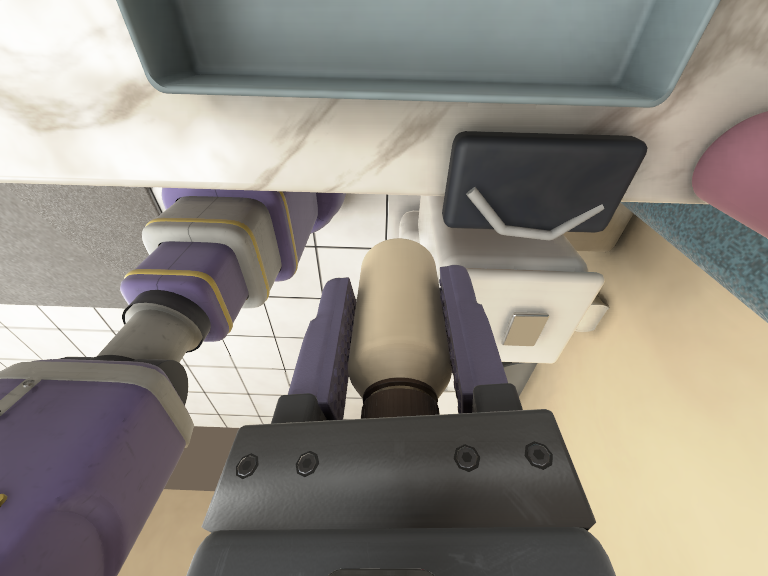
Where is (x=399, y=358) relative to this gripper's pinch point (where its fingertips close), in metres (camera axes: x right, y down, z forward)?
(0.000, 0.022, -0.035)

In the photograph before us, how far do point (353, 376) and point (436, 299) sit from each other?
4.2cm

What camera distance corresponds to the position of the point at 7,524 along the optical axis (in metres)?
0.244

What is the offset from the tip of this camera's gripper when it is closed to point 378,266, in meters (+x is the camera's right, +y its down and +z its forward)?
(-0.007, -0.008, -0.001)

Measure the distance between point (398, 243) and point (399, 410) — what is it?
0.074 m

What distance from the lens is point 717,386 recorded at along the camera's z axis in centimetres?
53.7

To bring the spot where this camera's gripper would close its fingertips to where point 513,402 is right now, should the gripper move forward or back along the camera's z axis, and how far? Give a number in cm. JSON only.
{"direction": "back", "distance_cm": 5.5}

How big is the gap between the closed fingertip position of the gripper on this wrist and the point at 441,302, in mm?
20

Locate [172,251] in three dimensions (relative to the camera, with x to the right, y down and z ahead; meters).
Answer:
(-0.373, -0.064, 0.556)

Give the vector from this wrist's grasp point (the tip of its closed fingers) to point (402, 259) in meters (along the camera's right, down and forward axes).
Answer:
(0.002, -0.011, -0.001)

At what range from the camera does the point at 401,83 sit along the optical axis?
19.3 centimetres

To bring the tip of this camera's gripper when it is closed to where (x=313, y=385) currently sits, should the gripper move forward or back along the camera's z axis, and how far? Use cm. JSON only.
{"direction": "back", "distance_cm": 4.1}

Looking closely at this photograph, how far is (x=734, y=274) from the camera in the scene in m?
0.354

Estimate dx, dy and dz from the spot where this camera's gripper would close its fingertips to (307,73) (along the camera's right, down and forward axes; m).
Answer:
(-0.054, -0.138, 0.072)

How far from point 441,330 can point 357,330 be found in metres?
0.029

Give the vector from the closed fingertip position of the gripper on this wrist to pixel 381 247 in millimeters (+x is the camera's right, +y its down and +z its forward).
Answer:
(-6, -17, 9)

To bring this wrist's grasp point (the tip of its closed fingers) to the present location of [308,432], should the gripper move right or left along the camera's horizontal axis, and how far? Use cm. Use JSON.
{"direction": "left", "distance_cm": 2.1}

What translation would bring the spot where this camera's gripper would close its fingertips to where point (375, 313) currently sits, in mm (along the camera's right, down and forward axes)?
(-8, 9, -22)

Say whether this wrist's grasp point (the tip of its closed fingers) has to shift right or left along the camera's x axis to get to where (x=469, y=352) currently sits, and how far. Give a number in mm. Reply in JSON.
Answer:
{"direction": "right", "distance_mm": 19}

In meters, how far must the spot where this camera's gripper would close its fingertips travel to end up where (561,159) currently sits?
0.166
